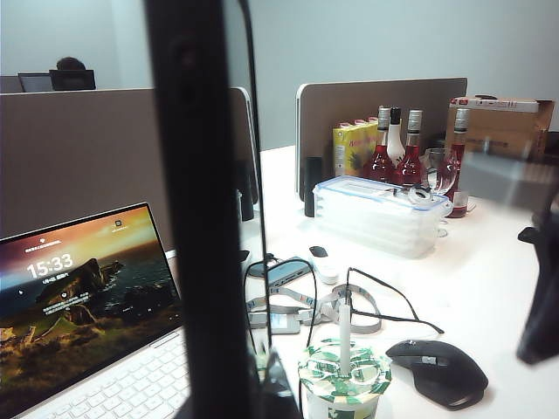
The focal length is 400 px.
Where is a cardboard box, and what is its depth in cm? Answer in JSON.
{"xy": [507, 127], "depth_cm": 113.7}
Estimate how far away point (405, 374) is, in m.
0.516
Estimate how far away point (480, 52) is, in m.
1.939
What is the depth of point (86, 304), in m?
0.514
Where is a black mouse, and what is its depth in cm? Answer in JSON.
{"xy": [449, 377], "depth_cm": 47.4}
